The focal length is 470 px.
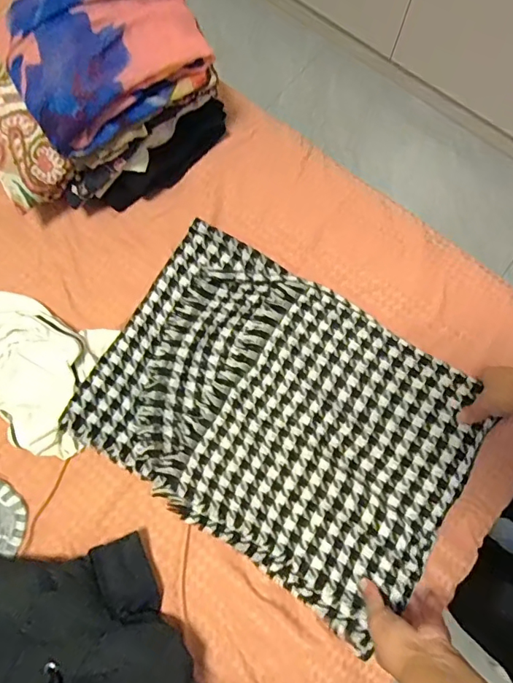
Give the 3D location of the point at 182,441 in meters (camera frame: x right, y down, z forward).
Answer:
(-0.097, 0.129, 0.630)

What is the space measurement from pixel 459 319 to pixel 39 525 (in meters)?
0.623

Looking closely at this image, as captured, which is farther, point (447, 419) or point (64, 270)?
point (64, 270)

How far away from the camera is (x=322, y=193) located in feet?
2.398

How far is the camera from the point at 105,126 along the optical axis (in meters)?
0.578

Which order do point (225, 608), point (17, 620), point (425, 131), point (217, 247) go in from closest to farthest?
1. point (17, 620)
2. point (225, 608)
3. point (217, 247)
4. point (425, 131)

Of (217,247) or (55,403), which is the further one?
(217,247)

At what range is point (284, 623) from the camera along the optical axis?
1.966 feet

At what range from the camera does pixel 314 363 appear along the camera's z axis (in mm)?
638

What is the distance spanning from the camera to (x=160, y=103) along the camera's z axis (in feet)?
1.919

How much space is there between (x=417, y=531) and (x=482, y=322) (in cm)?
29.5

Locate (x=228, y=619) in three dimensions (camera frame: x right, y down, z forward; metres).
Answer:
(-0.034, 0.342, 0.605)

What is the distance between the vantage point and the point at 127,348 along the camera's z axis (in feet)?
2.141

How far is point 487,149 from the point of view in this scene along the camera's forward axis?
4.408 ft

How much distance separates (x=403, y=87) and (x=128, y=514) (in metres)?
1.364

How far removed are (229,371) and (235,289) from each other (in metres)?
0.117

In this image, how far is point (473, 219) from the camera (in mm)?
1378

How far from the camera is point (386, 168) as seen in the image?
1422 mm

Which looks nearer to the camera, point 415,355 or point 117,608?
point 117,608

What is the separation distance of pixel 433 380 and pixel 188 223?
0.414 metres

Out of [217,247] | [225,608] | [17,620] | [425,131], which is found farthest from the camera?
[425,131]

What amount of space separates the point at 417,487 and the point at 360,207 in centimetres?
41.2

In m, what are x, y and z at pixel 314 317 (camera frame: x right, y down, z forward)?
(0.081, -0.034, 0.659)
